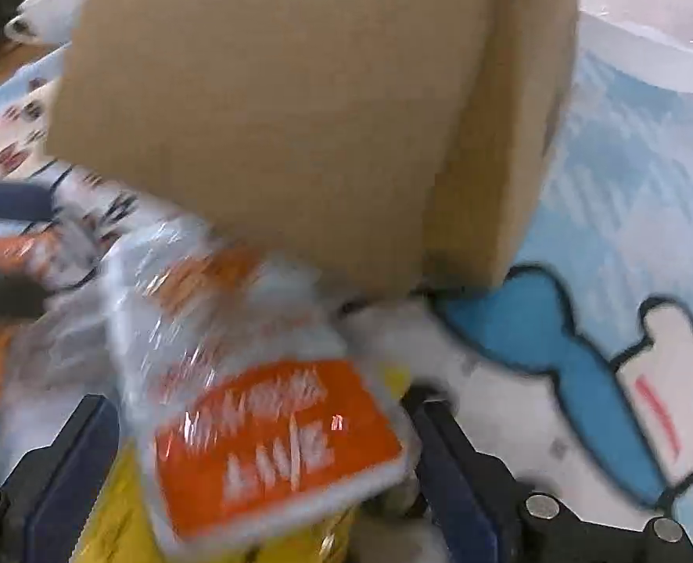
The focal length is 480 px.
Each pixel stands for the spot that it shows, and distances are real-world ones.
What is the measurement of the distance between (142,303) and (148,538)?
7.2 cm

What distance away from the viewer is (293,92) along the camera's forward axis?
0.082 m

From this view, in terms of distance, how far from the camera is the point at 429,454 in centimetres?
9.9

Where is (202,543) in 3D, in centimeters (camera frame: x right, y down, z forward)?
(-3.0, 5.8, 9.2)

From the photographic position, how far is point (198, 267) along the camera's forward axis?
15.1 cm

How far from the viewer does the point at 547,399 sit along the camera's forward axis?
5.27 inches

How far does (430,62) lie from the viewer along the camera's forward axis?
7.1cm

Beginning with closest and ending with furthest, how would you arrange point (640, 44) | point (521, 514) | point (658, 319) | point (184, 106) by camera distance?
point (521, 514)
point (184, 106)
point (658, 319)
point (640, 44)

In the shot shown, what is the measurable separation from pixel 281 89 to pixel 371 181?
0.085 feet

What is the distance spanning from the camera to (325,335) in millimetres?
132

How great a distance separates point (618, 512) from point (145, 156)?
0.157 meters

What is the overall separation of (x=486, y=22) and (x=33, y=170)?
0.294m

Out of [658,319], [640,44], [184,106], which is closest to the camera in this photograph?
[184,106]

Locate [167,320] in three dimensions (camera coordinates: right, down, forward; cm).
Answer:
(-5.2, 1.2, 13.5)

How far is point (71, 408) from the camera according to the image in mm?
151

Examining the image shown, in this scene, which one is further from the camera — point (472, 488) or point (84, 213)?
point (84, 213)

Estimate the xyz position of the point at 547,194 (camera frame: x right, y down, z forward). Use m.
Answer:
(0.082, -0.034, 0.180)

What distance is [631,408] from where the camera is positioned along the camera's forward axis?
12.7 centimetres

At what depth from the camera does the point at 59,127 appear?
122mm

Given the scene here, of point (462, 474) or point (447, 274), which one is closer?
point (462, 474)

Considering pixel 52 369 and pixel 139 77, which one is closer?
pixel 139 77

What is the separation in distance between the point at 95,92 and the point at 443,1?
96mm

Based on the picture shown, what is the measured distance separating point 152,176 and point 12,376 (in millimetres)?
123
